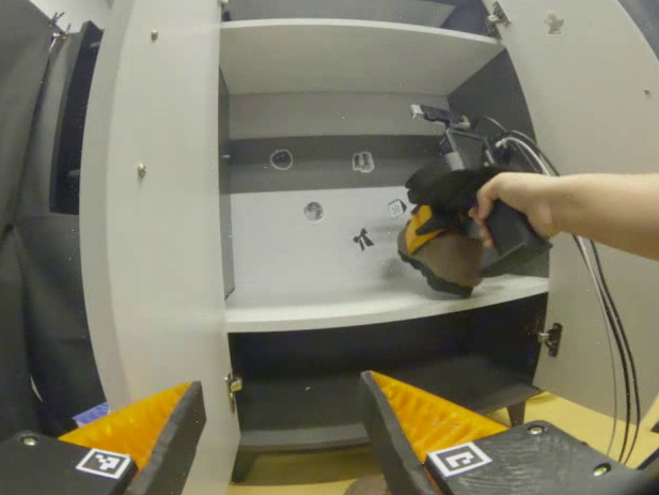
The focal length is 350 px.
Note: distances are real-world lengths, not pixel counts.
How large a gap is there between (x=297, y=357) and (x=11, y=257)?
86.8 centimetres

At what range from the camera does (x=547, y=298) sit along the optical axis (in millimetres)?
473

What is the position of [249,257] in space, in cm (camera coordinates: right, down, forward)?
(-16.4, 2.4, 69.1)

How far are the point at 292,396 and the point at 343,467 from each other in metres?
0.17

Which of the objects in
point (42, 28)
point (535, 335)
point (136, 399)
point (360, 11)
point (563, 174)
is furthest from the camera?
point (42, 28)

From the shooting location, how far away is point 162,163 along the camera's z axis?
201 mm

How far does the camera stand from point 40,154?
768 mm

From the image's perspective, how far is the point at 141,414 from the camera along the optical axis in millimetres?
106

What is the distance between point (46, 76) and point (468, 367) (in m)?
1.64

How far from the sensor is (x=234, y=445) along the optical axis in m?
0.33

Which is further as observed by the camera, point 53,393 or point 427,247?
point 53,393

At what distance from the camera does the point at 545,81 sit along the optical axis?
0.41m

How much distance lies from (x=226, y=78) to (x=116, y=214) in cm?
58.9

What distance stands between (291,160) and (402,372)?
1.770ft

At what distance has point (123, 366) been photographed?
0.13m

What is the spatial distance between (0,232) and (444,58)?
48.68 inches

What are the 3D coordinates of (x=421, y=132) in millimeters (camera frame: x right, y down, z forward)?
(229, -303, 754)

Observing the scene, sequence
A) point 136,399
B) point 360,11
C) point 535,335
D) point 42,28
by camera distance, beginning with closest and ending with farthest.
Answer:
point 136,399 < point 535,335 < point 360,11 < point 42,28

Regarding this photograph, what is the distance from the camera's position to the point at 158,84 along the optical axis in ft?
0.60

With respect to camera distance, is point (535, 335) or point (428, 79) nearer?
point (535, 335)

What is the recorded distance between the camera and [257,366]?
0.63 meters

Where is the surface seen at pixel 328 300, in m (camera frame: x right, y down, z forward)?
(0.000, 0.091, 0.505)

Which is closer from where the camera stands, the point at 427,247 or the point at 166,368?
the point at 166,368
